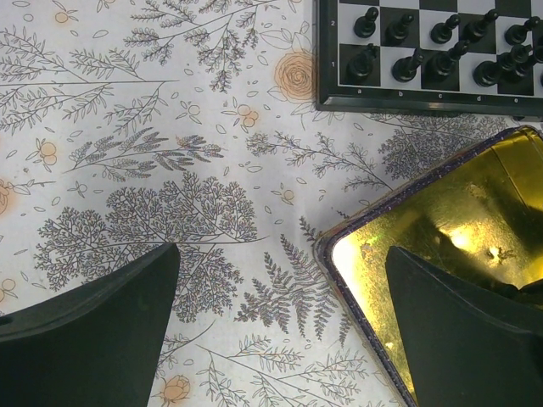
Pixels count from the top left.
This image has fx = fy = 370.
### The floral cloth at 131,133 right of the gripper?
no

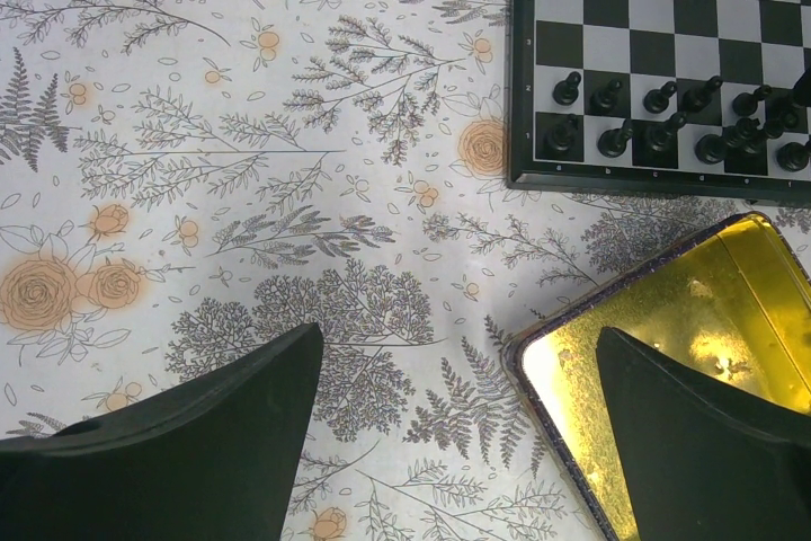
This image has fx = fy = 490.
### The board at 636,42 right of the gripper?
yes

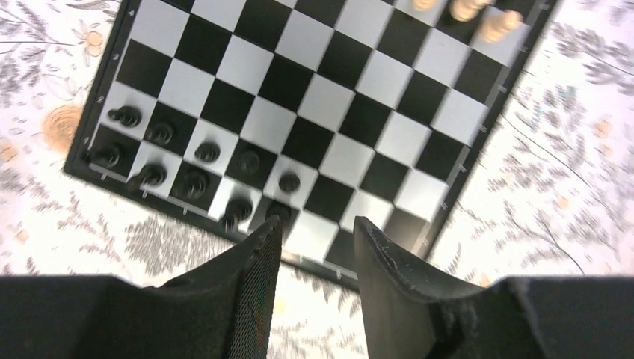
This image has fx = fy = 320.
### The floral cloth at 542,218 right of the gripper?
yes

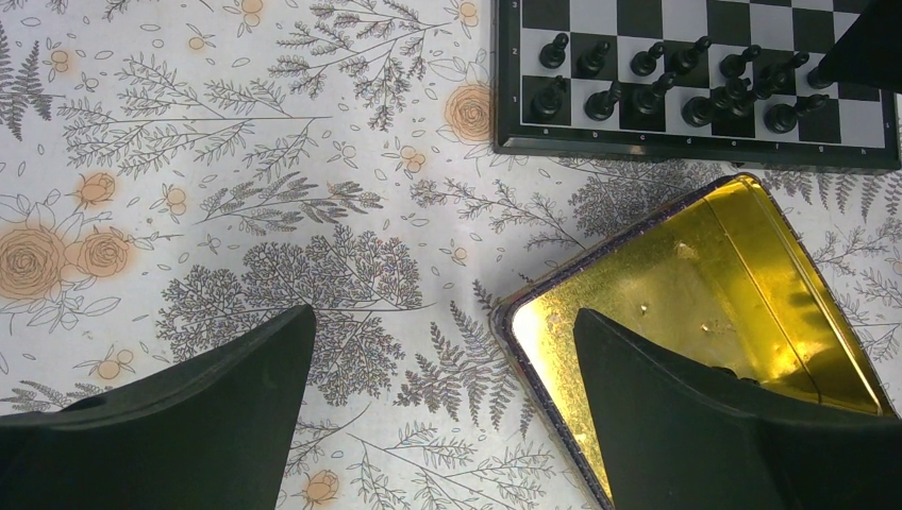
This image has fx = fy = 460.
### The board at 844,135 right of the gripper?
yes

